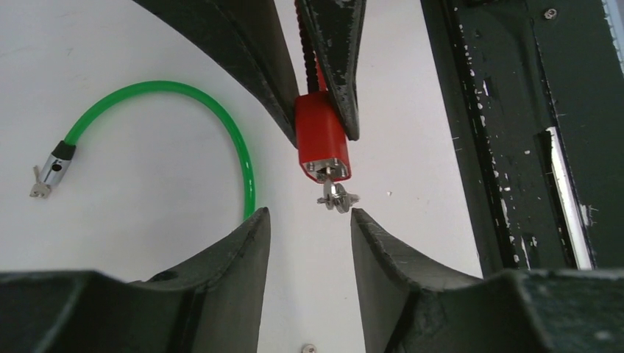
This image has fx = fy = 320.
The distance from the camera to the point at 518,209 is 29.3 cm.
The distance from the camera to the point at 427,195 is 31.4 cm.
The distance from the camera to the point at 37,260 is 41.9 cm.
The distance from the camera to the point at 335,259 is 33.2 cm.
